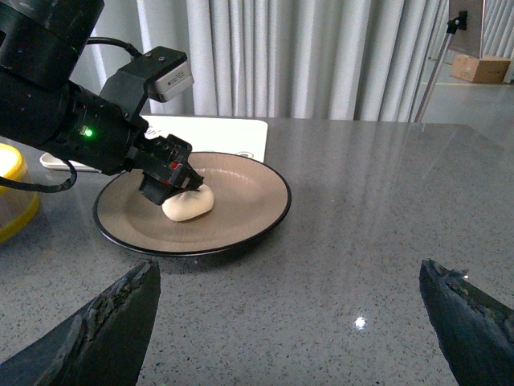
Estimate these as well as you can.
- Give the depth of the plate seen at 242,202 relative to the camera.
A) 9 centimetres
B) 39 centimetres
C) 19 centimetres
- B
- For alignment with the plate seen at 242,202, is a rightward move of the end effector required?
A) No
B) Yes
- A
